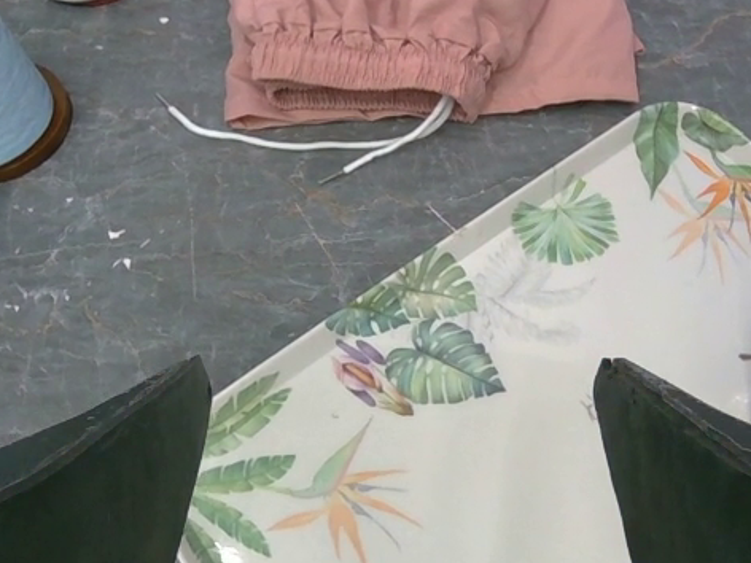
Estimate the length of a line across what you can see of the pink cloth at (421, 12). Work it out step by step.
Actual size: about 28.8 cm
Edges: (229, 20), (623, 5)
Size in pixels = sqrt((623 - 229)^2 + (20 - 5)^2) = 394 px
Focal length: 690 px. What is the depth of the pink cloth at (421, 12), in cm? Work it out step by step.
Distance from the camera = focal length * actual size / size in pixels = 690 * 28.8 / 394 = 50.4 cm
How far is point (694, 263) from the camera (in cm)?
44.1
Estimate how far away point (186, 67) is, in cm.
52.5
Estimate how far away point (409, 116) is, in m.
0.498
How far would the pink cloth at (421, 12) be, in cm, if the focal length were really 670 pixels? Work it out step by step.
Distance from the camera = focal length * actual size / size in pixels = 670 * 28.8 / 394 = 49.0 cm
